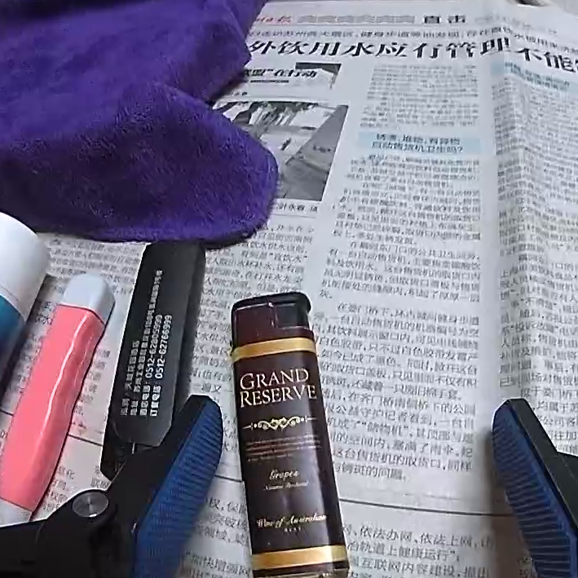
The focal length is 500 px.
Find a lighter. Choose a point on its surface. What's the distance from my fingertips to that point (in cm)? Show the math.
Where the fingertips would meet: pixel (361, 416), depth ≈ 12.9 cm
Lighter: pixel (289, 443), depth ≈ 11.7 cm
Forward = object depth − fingertip depth = 11.7 − 12.9 = -1.2 cm
Right of the fingertips ≈ -1.7 cm
Down from the fingertips ≈ 0.4 cm
Straight-line distance = √(forward² + right² + down²) = √((-1.2)² + (-1.7)² + 0.4²) = 2.1 cm
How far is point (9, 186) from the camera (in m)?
0.159
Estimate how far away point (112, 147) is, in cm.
15.0
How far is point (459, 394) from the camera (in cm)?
13.2
